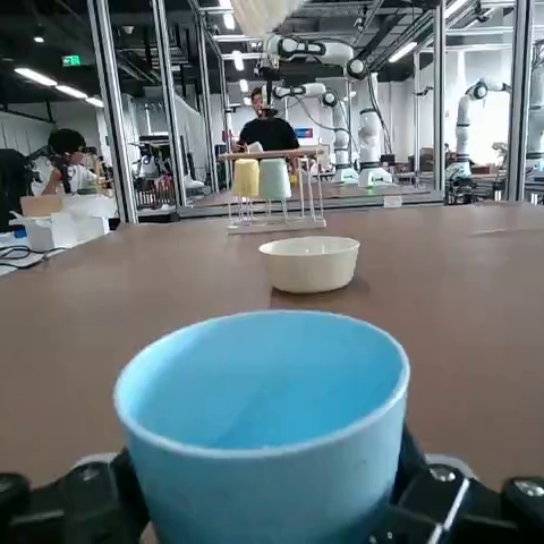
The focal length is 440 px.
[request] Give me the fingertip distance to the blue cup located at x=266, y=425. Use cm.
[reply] 0.6 cm
